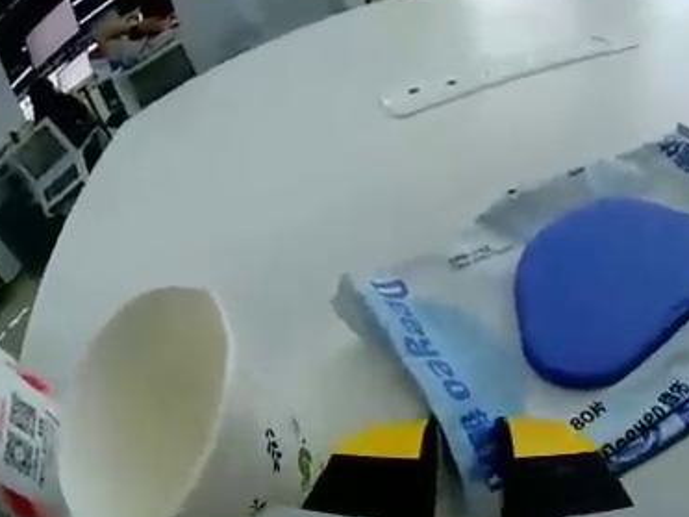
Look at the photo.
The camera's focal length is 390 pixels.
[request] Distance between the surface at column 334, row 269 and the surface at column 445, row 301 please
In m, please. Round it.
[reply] 0.07
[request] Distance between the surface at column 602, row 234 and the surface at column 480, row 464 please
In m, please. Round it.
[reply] 0.11
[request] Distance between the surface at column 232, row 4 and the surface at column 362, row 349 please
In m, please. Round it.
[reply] 1.04
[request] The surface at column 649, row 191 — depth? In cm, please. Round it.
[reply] 15
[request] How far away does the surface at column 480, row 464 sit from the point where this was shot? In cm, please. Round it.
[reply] 11
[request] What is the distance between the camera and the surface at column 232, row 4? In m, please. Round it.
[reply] 0.86
